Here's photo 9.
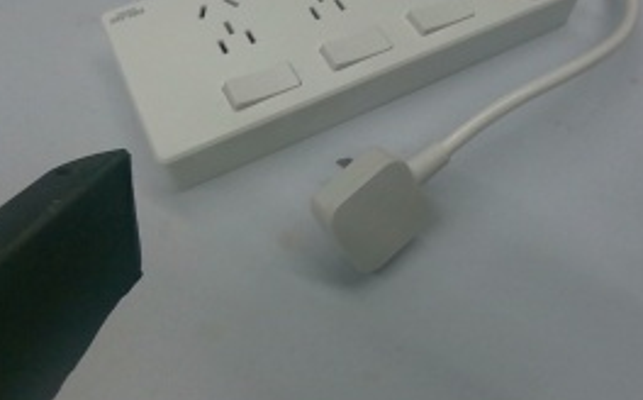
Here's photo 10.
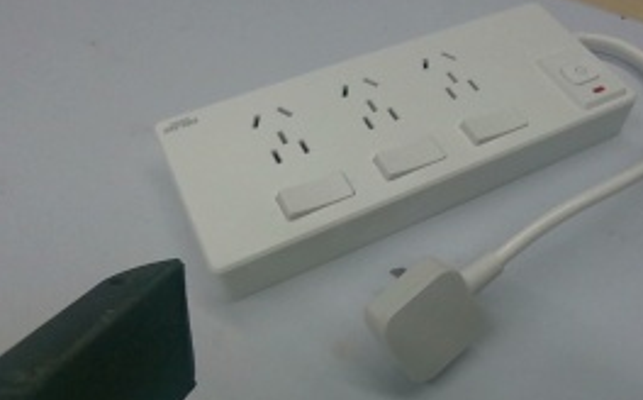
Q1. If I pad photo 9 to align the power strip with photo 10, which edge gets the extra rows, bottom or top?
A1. top

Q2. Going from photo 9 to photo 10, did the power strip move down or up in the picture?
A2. down

